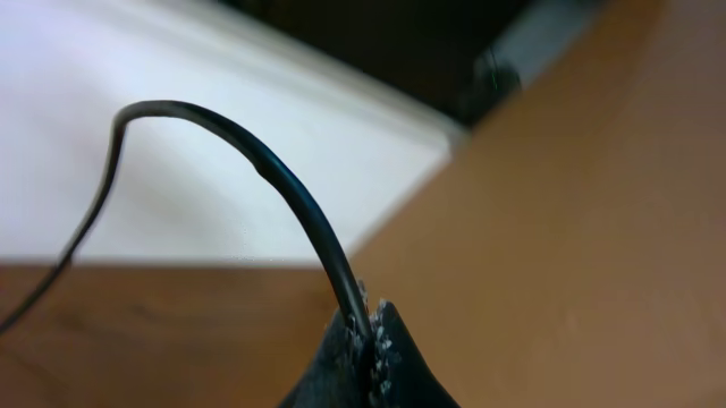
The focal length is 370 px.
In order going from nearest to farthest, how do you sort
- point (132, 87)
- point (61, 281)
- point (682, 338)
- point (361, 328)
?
point (361, 328) < point (132, 87) < point (682, 338) < point (61, 281)

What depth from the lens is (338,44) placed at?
1.459ft

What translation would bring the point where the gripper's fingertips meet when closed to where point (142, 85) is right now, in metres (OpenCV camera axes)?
(-0.202, -0.144, 0.245)

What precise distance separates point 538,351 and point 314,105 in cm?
43.7

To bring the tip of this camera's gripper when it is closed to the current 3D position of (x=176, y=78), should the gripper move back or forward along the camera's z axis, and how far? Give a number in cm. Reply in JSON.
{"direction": "forward", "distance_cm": 25.4}

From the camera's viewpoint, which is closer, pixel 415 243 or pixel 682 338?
pixel 682 338

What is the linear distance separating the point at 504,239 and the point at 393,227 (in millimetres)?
223

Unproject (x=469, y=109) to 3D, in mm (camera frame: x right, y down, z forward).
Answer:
(181, -154, 608)

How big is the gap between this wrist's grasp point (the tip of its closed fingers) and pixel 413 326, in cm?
59.6

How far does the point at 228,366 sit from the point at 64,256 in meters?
0.26

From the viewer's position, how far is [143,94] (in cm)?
34.6

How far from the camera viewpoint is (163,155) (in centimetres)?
40.3

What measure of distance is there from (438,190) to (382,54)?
25.7 centimetres

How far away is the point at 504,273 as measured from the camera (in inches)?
21.16

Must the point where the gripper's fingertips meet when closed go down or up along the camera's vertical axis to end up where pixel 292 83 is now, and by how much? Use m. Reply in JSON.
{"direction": "up", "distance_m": 0.171}

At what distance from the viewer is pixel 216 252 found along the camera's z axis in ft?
1.90

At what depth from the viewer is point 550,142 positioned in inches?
19.90

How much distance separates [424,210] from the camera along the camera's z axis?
65.7 centimetres

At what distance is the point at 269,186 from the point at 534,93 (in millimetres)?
402

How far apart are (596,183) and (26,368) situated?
69.6 cm

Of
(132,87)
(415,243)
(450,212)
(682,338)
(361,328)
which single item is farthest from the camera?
(415,243)

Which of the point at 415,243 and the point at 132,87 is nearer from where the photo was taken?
the point at 132,87

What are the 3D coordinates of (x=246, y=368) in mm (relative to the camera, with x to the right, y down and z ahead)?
(-169, 249, 547)

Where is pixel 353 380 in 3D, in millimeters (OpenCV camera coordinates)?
(-1, 29, 60)

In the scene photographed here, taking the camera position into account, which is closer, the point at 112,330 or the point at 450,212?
the point at 112,330

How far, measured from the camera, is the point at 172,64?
34.1cm

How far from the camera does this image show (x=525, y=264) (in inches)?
20.31
